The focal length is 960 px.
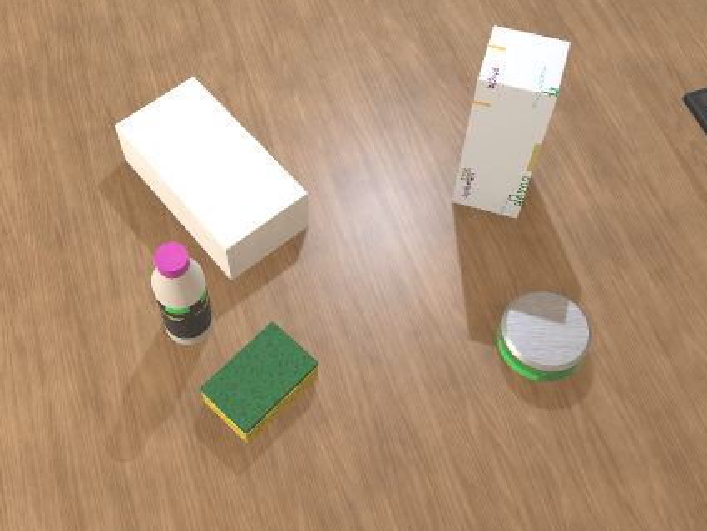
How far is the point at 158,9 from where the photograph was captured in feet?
3.826

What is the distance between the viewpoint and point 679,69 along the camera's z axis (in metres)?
1.137

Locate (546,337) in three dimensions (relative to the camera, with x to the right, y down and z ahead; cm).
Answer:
(18.2, 6.8, 92.9)

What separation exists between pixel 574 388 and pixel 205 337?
0.362m

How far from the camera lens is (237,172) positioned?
0.974m

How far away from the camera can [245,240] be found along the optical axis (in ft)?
3.098

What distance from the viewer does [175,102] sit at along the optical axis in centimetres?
101.5

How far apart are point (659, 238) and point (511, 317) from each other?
0.203 meters

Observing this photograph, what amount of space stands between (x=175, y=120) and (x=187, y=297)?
23.1 centimetres

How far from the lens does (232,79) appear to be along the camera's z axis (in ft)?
3.660

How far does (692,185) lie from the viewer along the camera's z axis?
105.9cm

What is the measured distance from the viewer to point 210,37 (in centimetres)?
114.6

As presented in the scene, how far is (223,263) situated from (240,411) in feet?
0.538

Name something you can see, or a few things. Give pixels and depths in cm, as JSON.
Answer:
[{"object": "can", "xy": [544, 335], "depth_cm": 93.0}, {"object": "box", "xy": [213, 177], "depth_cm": 97.0}, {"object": "bottle", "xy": [182, 295], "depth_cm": 86.4}]

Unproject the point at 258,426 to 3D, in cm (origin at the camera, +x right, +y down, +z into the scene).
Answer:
(-8.9, 15.0, 89.3)
